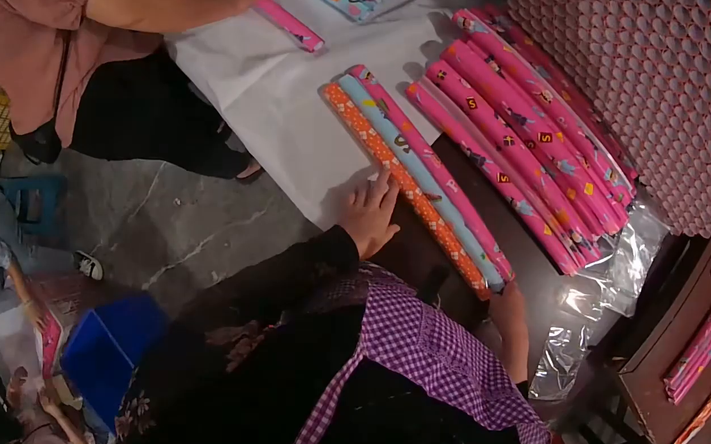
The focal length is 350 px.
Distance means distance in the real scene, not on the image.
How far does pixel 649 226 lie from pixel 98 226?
7.107 feet

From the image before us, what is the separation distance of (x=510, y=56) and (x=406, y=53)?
0.632 ft

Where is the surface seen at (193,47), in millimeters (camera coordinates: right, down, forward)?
(-340, -368, 603)

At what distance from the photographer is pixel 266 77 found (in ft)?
1.988

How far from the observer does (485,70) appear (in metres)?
0.550

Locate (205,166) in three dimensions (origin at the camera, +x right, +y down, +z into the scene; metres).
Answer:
(-0.472, -0.178, 1.018)

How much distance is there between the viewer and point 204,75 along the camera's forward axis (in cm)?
61.8

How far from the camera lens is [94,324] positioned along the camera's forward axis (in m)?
1.031

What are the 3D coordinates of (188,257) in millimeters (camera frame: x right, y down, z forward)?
(-761, 154, 1446)

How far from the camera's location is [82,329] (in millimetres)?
1061

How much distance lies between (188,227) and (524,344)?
4.616 feet

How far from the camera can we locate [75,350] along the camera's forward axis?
1.032 meters

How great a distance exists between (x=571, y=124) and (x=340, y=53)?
0.443m

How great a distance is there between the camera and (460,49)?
0.549 m

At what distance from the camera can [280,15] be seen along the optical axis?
0.584 metres

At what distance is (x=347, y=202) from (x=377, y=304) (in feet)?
0.944

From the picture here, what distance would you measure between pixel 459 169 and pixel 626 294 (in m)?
0.475

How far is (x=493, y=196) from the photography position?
0.593m
